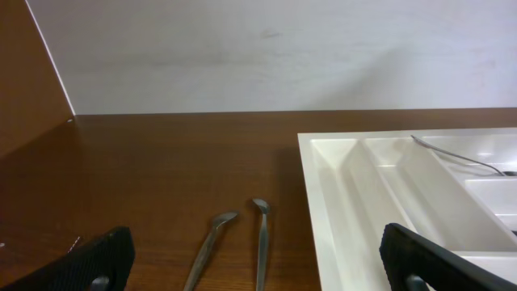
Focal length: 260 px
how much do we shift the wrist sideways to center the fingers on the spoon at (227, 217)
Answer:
Left: 0.041 metres
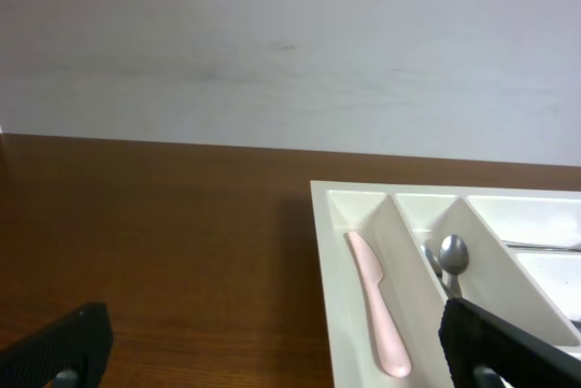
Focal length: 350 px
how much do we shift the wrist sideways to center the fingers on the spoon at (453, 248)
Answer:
Right: 0.191 metres
